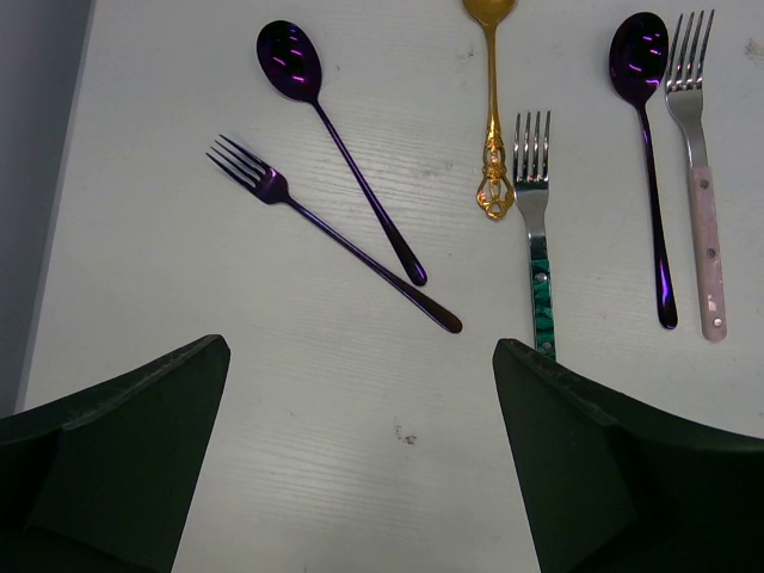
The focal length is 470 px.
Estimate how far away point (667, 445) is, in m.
0.063
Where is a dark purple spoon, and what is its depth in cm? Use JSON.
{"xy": [288, 56], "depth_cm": 31.6}
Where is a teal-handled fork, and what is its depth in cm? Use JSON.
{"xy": [531, 176], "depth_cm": 32.1}
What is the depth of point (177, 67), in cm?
34.4
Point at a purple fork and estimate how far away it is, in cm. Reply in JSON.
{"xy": [247, 170], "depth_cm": 33.3}
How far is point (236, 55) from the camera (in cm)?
34.1
